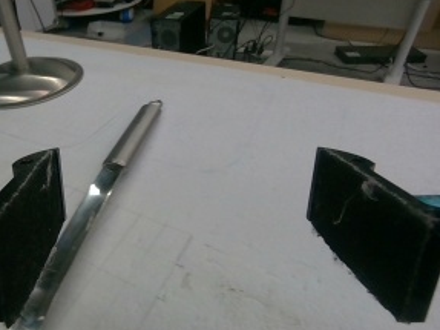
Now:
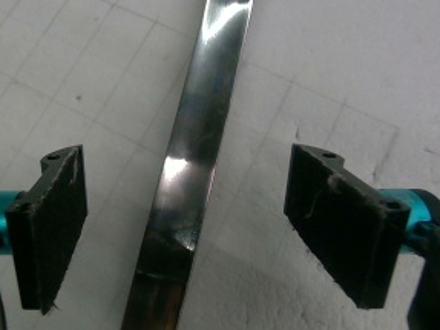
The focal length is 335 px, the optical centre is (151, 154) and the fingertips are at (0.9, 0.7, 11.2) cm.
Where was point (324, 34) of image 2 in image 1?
[160, 194]
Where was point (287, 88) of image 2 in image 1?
[137, 218]
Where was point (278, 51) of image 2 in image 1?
[135, 201]
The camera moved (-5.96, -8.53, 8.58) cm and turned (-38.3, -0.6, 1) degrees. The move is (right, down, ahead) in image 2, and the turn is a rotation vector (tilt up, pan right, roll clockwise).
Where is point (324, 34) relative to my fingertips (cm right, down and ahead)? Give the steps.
Same point in image 1: (160, 194)
Lens distortion: small
Without the rotation = (160, 194) rotated by (38.3, 0.6, -1) degrees = (164, -51)
Parallax in x = 164 - 324 = -160 px
Pixels from centre = 164 - 151 = 13 px
Depth = (focal length · move right - pixels from centre · move ahead) / parallax = (335 · (-5.96) - 13 · 8.58) / (-160) = (-1996.6 - 111.54) / (-160) = -2108.14 / (-160) = 13.2 cm
Right of the camera = (x - centre x) · depth / focal length = (324 - 151) · 13.2 / 335 = 6.8 cm
Down from the camera = (y - centre y) · depth / focal length = (34 - 154) · 13.2 / 335 = -4.7 cm
From the fingertips = (right, down, depth) - fingertips = (6.8, -4.7, 13.2) - (0.9, 0.7, 11.2) = (5.9, -5.4, 2.0) cm
Between the fingers? no
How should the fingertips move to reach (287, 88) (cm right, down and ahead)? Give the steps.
Same point in image 1: (137, 218)
Lens distortion: small
Without the rotation = (137, 218) rotated by (38.3, 0.6, -1) degrees = (138, -20)
Parallax in x = 138 - 287 = -149 px
Pixels from centre = 138 - 151 = -13 px
Depth = (focal length · move right - pixels from centre · move ahead) / parallax = (335 · (-5.96) - (-13) · 8.58) / (-149) = (-1996.6 - (-111.54)) / (-149) = -1885.06 / (-149) = 12.7 cm
Right of the camera = (x - centre x) · depth / focal length = (287 - 151) · 12.7 / 335 = 5.2 cm
Down from the camera = (y - centre y) · depth / focal length = (88 - 154) · 12.7 / 335 = -2.5 cm
From the fingertips = (right, down, depth) - fingertips = (5.2, -2.5, 12.7) - (0.9, 0.7, 11.2) = (4.3, -3.2, 1.5) cm
Between the fingers? no
